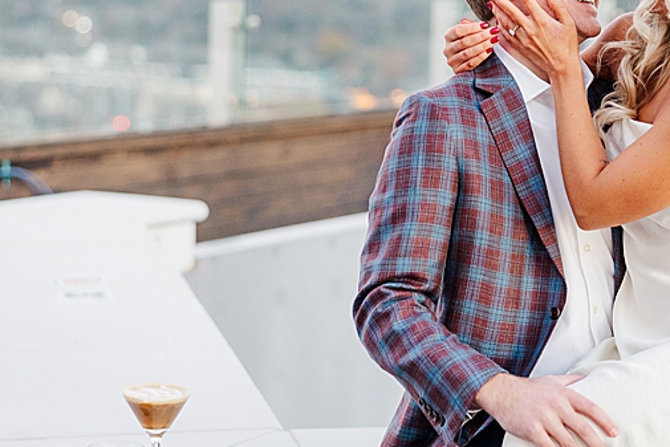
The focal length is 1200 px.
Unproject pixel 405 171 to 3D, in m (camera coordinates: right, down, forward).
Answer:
(0.10, -0.07, 1.66)

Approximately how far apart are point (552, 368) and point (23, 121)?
4.27 metres

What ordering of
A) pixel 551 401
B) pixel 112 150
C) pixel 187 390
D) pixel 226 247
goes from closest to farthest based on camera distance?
pixel 551 401 < pixel 187 390 < pixel 226 247 < pixel 112 150

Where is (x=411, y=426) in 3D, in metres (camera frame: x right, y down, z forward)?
(0.11, 0.28, 1.70)

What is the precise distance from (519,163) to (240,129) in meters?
4.84

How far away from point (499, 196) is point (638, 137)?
0.22m

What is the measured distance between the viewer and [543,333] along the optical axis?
1.69 meters

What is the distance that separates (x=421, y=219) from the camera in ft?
5.34

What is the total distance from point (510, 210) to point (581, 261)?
14 cm

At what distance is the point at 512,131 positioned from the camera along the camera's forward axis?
1698 mm

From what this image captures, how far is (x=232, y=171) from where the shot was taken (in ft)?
21.2

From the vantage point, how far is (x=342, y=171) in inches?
282

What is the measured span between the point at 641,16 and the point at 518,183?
29 cm

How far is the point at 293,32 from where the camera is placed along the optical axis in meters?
7.04

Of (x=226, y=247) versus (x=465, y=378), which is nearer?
(x=465, y=378)

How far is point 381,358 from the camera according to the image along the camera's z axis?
5.26ft

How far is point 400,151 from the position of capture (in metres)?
1.68

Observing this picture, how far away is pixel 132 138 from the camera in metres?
5.86

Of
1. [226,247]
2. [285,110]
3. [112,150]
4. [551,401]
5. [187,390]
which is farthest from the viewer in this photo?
[285,110]

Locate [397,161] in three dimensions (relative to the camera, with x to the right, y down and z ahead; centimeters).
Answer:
(9, -9, 167)

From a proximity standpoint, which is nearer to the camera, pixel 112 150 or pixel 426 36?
pixel 112 150

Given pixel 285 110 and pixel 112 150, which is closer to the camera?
pixel 112 150

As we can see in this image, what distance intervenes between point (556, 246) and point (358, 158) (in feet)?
18.4
